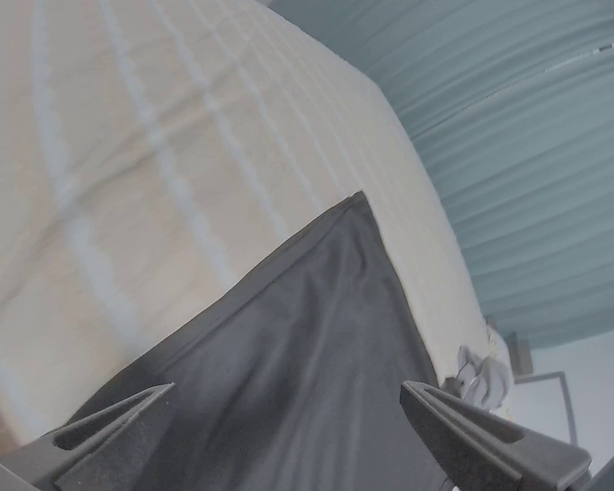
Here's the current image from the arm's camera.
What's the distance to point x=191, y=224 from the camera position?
about 16.4 centimeters
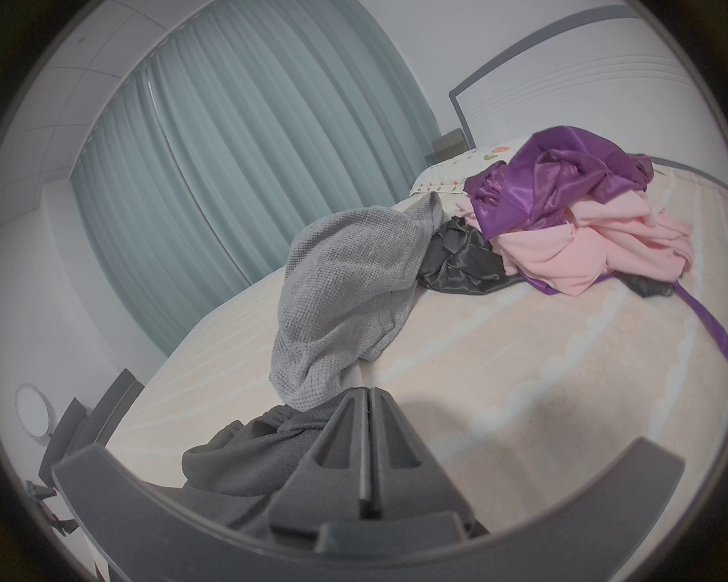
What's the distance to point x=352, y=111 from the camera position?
about 97.6 centimeters
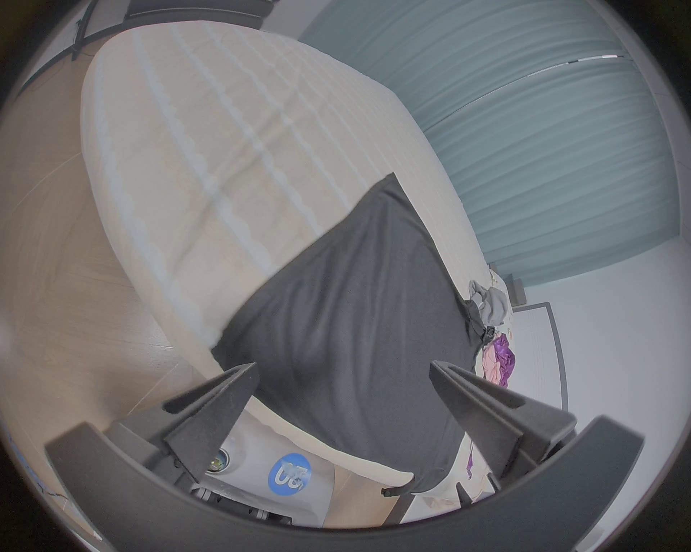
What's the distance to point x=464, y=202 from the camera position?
about 135.1 centimeters
